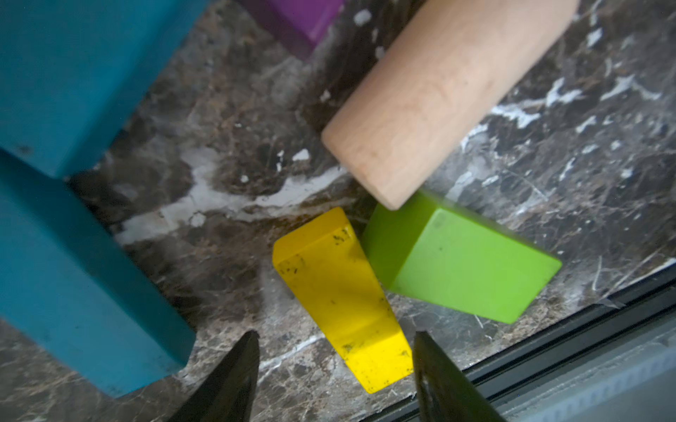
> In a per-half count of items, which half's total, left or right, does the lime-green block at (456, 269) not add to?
left
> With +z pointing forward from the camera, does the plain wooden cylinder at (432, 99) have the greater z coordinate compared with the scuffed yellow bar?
no
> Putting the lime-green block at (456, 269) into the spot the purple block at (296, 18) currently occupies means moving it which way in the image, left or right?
left
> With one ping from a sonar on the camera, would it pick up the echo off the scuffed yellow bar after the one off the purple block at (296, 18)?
yes
